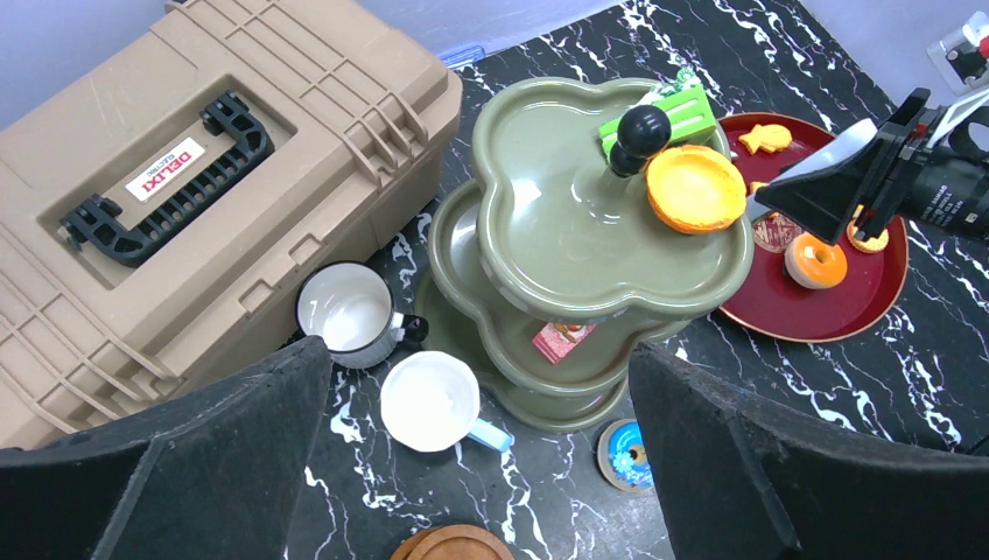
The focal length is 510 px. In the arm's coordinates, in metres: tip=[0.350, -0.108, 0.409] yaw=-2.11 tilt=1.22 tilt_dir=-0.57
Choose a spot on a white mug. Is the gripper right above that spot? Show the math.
White mug: at (430, 391)
Where the gripper would land: (451, 422)
Error right in the image ≈ -0.018 m
Error up in the image ≈ 0.026 m
Image right, in the arm's axes = (cos(yaw), sin(yaw)) = (cos(-2.11), sin(-2.11)) = (-0.513, -0.858)
Image up, in the arm's axes = (-sin(yaw), cos(yaw)) = (0.858, -0.513)
Move = error right · image right + error up · image up = -0.018 · (-0.513, -0.858) + 0.026 · (0.858, -0.513) = (0.032, 0.002) m
Goal = tip + move = (0.350, -0.108) + (0.032, 0.002) = (0.382, -0.106) m
Distance to move = √(0.032² + 0.002²) = 0.032 m
Lined up (within 0.02 m)? 0.032 ≥ 0.02, so no
